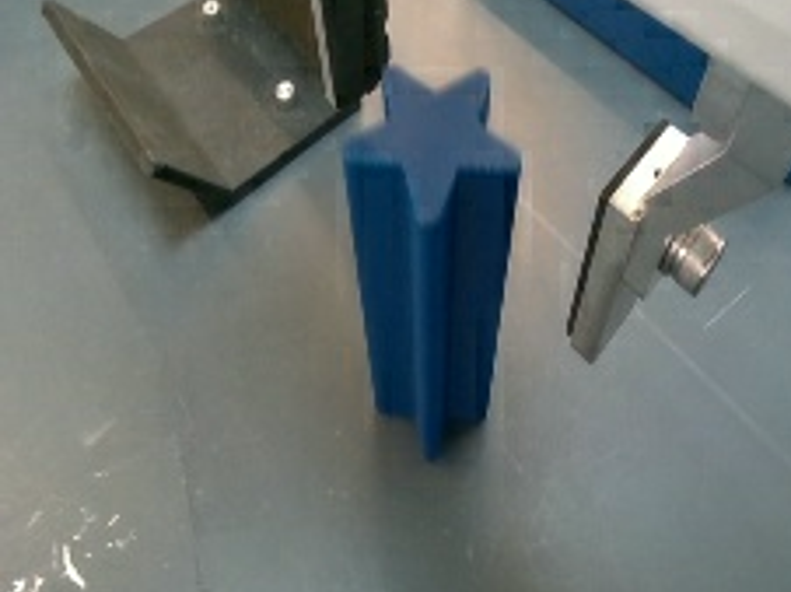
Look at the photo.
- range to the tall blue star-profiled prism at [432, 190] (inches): 4.9
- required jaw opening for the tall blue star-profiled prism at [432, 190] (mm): 41
